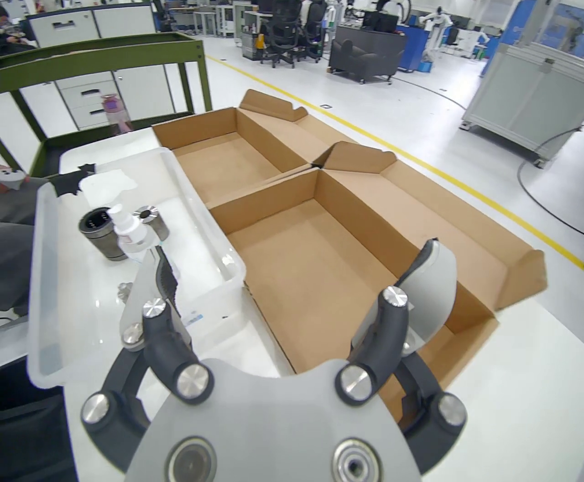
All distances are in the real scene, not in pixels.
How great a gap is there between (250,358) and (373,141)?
2.122 metres

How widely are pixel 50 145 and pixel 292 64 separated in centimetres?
387.9

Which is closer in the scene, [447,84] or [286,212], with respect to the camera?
[286,212]

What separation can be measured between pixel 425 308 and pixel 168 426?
0.091 m

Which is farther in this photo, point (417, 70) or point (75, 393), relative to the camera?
point (417, 70)

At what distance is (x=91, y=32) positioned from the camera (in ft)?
3.816

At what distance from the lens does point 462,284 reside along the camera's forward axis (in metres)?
0.246

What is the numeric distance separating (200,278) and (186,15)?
22.968ft

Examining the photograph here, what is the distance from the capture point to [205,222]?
27.3 centimetres

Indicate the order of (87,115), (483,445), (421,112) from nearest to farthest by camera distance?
(483,445)
(87,115)
(421,112)

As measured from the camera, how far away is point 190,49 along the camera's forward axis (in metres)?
0.638

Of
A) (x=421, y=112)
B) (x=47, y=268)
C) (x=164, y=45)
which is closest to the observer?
(x=47, y=268)

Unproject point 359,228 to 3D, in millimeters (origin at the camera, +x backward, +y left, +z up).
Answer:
(-358, -125, 7)

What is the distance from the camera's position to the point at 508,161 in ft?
6.049

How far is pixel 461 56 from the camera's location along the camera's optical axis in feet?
14.387

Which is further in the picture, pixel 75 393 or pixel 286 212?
pixel 286 212

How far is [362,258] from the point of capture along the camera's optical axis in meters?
0.347

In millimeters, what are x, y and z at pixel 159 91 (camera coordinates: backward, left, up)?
(-1652, 970, 1111)

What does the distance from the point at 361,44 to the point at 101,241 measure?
12.529 ft

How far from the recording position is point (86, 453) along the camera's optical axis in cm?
18.9

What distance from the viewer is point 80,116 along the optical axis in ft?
4.820

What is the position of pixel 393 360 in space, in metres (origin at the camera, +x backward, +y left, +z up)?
(-0.067, -0.035, -0.041)

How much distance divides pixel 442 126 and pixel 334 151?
270.1 cm
